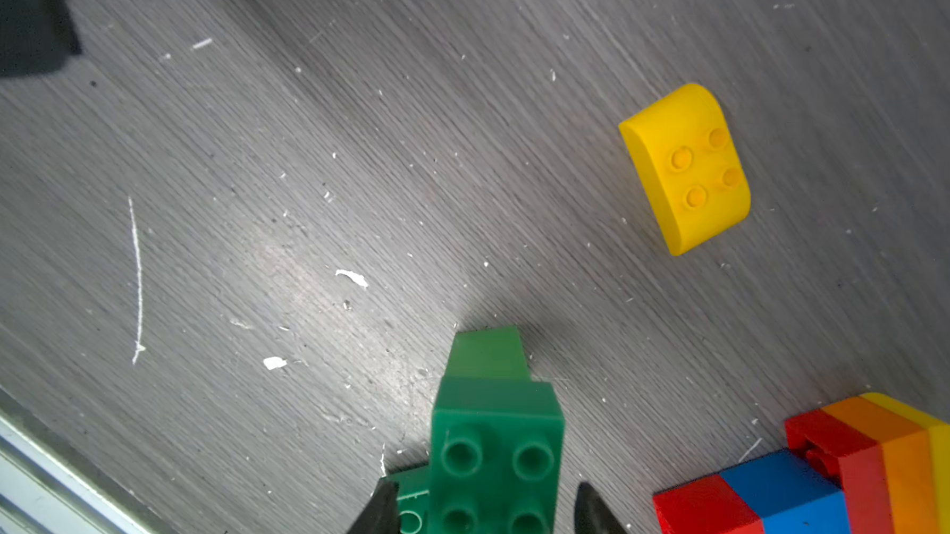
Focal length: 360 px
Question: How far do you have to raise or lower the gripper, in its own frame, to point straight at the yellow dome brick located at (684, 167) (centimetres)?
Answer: Move the gripper 6.7 cm up.

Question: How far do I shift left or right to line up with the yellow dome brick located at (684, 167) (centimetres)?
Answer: From here, 7.5 cm right.

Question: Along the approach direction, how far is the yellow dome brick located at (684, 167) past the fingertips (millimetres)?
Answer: Close to 88 mm.

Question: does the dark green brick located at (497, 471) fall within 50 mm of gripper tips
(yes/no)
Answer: Yes

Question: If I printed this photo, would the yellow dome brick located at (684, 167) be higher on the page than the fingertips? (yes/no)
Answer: Yes.

